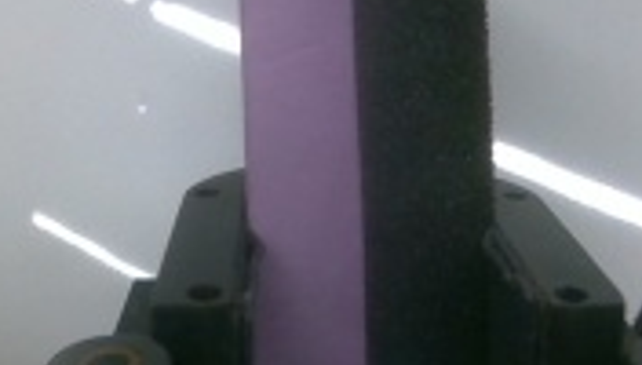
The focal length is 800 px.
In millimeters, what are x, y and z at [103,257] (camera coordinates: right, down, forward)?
(-49, 17, 178)

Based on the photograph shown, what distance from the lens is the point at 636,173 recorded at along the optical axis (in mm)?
162

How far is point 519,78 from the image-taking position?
170 millimetres

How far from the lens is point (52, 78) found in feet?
0.62

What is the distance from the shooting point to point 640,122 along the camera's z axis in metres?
0.16

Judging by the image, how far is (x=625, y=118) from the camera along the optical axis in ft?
0.54

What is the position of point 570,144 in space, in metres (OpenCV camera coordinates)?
(0.051, -0.008, 0.165)

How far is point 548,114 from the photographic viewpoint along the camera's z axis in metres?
0.17

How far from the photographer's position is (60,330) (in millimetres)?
176

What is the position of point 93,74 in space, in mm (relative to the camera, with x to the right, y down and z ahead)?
(-55, -26, 187)

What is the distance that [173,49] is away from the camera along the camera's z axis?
7.28 inches

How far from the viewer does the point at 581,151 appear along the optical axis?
16.4cm
